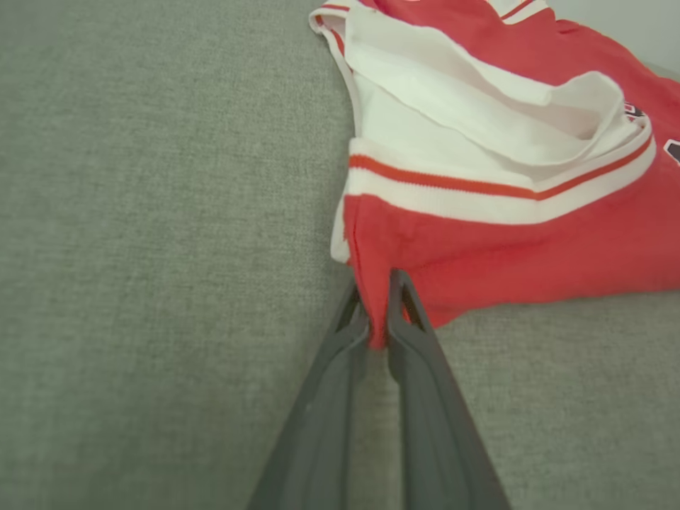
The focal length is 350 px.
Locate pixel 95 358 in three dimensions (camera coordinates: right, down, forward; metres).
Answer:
(-0.062, 0.026, 0.092)

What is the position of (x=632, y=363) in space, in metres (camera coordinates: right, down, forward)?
(0.107, 0.040, 0.115)

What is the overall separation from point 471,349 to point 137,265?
10.3cm

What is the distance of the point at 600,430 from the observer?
0.104m

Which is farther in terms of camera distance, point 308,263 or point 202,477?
point 308,263

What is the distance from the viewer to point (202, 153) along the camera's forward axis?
4.82 inches

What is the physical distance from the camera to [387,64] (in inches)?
5.62

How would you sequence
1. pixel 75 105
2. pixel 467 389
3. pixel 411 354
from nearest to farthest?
pixel 411 354 < pixel 467 389 < pixel 75 105

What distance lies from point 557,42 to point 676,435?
218 mm

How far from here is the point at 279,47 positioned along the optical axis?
15.9cm

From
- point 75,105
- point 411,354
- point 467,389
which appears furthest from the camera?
point 75,105

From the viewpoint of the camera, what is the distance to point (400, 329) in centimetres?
7.8

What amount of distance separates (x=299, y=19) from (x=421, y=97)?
0.288 feet

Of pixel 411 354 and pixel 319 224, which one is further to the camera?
pixel 319 224

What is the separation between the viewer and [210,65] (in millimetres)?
145

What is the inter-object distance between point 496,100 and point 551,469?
13.6 centimetres

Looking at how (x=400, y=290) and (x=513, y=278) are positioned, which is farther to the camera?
(x=513, y=278)

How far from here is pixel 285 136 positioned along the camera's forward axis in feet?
0.432

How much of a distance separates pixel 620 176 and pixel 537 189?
0.128ft

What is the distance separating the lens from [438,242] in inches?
4.17

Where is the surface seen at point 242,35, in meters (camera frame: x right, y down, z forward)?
(-0.045, -0.102, 0.159)

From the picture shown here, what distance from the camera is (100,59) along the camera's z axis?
0.453 ft

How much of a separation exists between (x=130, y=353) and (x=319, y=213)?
0.066 m
